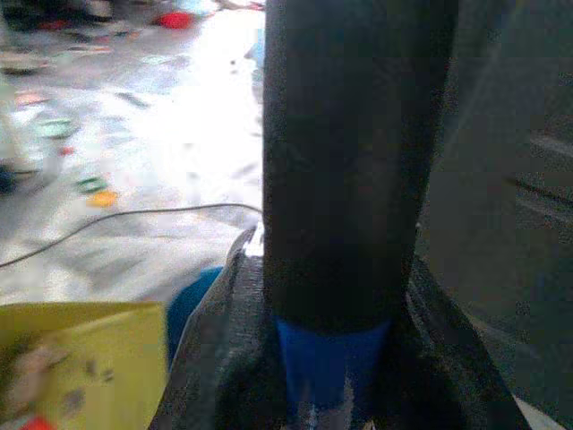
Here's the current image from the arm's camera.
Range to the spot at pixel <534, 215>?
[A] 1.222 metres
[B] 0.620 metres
[B]
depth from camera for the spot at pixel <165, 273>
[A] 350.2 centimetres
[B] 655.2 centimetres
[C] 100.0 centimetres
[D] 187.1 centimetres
[C]
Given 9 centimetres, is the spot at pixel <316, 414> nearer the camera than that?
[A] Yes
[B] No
[A]
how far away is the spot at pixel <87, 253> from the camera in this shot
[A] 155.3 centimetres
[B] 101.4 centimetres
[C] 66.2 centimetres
[B]
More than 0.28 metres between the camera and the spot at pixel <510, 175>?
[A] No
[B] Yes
[B]
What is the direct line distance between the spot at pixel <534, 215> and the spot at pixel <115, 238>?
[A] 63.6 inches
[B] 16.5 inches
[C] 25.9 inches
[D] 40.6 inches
[D]
